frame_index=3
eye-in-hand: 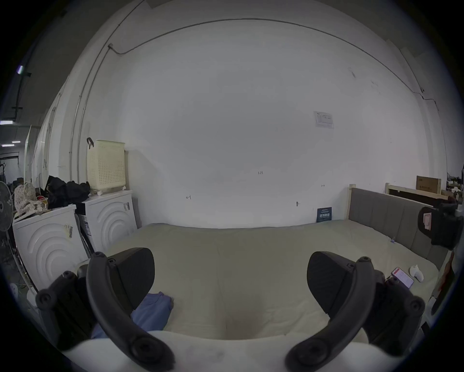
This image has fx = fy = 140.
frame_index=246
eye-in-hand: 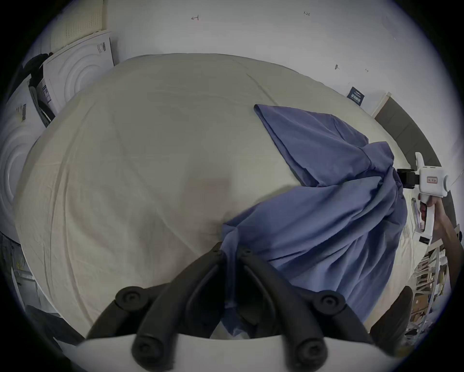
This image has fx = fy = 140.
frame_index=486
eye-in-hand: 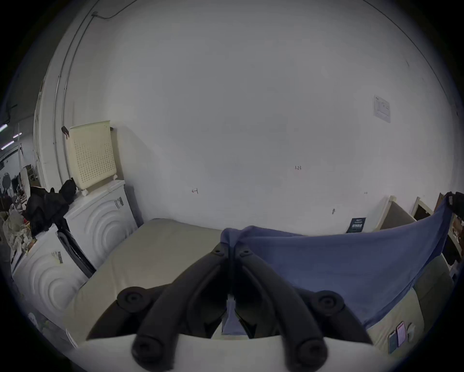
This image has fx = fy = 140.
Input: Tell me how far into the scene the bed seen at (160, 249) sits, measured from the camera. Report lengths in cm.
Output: Approximately 71.6 cm.
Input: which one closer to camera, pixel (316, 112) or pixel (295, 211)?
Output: Pixel (316, 112).
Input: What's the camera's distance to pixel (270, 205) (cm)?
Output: Approximately 84.7 cm.
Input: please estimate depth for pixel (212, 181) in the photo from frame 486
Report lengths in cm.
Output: Approximately 85.3 cm.
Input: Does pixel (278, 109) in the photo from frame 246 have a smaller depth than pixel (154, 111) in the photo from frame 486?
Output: Yep.
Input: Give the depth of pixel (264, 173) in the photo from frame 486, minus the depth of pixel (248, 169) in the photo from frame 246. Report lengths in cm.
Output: 63.1 cm.
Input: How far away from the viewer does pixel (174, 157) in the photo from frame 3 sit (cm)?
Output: Approximately 117.1 cm.
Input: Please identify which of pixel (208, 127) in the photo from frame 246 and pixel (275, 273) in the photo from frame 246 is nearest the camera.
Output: Pixel (275, 273) in the photo from frame 246.
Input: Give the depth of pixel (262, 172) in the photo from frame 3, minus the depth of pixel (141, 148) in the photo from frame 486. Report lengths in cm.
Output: 28.3 cm.
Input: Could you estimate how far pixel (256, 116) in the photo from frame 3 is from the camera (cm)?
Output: Approximately 108.3 cm.
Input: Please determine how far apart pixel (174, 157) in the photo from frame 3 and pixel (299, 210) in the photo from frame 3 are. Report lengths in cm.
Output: Approximately 123.9 cm.
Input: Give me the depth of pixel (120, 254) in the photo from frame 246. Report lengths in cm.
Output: Approximately 8.8 cm.
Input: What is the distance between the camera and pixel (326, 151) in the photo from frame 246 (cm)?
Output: Approximately 18.6 cm.
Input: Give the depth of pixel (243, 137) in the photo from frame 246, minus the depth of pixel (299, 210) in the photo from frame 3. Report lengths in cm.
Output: -97.9 cm.
